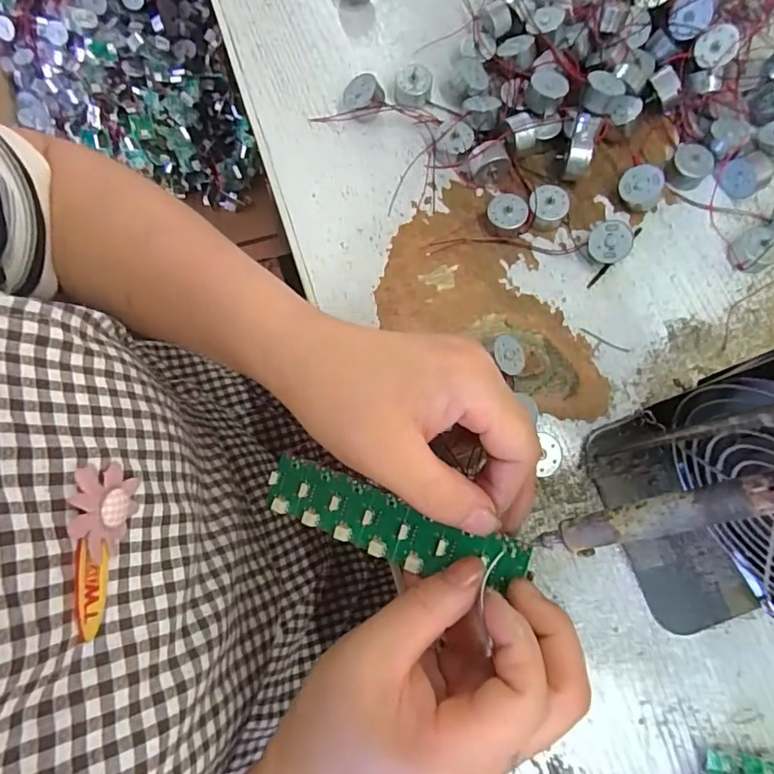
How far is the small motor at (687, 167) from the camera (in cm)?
30.8
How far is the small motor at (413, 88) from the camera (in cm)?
32.0
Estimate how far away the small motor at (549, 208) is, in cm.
30.3
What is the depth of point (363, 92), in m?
0.31
